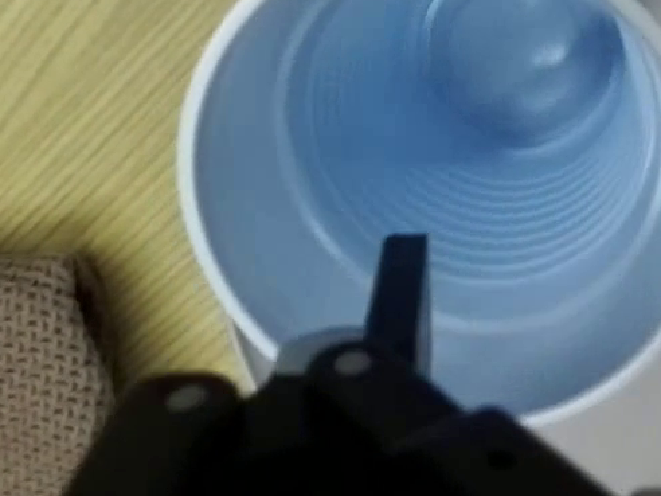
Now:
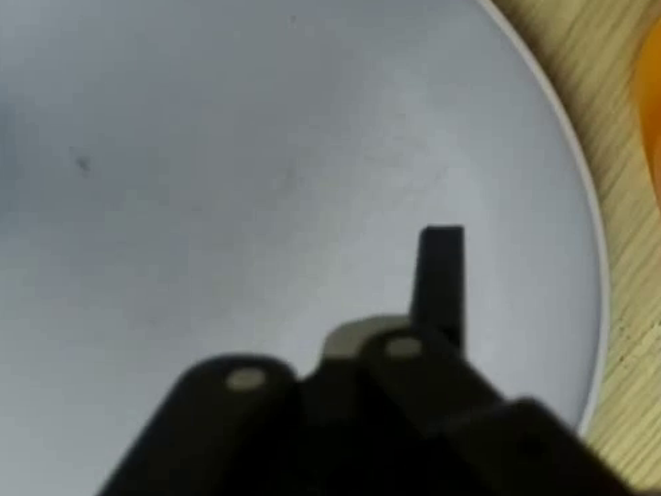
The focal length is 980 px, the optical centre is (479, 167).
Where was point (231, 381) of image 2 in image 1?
on the gripper
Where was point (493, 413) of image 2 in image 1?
on the gripper
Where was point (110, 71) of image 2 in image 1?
out of view
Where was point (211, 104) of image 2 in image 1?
out of view
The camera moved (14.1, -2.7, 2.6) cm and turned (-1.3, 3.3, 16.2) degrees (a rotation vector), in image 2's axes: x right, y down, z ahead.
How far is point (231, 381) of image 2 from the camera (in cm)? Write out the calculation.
Same point in image 1: it moves with the camera, so can't triangulate
Estimated depth ≈ 11.2 cm
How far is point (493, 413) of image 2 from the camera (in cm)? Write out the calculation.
Same point in image 1: it moves with the camera, so can't triangulate
Estimated depth ≈ 9.8 cm
